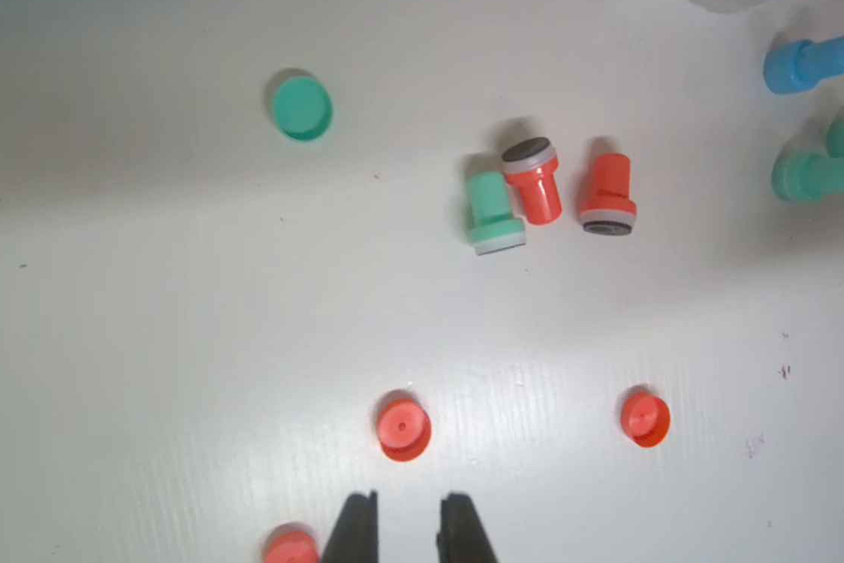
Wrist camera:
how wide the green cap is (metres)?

0.026 metres.

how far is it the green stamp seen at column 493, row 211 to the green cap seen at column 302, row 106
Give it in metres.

0.097 metres.

